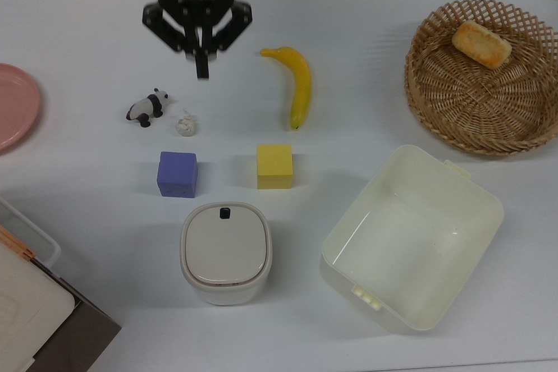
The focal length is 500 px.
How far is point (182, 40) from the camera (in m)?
0.598
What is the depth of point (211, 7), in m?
0.555
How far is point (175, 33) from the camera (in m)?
0.602
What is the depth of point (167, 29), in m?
0.582
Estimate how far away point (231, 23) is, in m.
0.586
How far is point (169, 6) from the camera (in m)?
0.554
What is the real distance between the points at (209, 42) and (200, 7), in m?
0.047
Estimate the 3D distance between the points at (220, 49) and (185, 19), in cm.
6.0
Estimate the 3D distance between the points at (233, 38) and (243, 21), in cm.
2.6
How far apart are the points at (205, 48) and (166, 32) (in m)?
0.049
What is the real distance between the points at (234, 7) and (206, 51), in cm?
6.5
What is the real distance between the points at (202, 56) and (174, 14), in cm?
6.4
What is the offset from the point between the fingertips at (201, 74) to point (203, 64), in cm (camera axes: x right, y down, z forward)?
0.5, -0.7, -2.4
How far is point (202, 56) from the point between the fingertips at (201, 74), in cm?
3.7
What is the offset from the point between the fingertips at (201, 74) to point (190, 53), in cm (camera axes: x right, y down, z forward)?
-0.9, -1.8, -4.0
